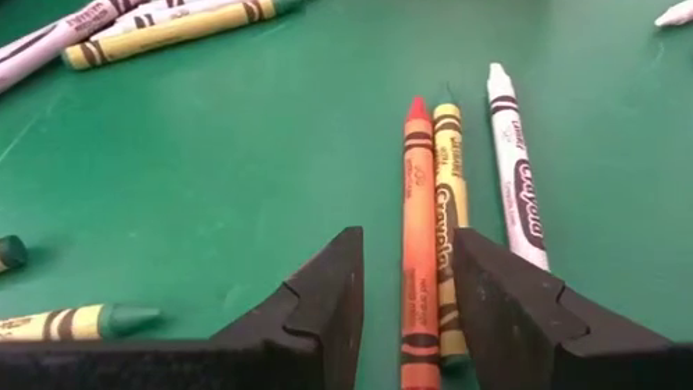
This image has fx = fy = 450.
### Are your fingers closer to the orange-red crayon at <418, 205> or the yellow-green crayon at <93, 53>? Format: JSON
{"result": "orange-red crayon"}

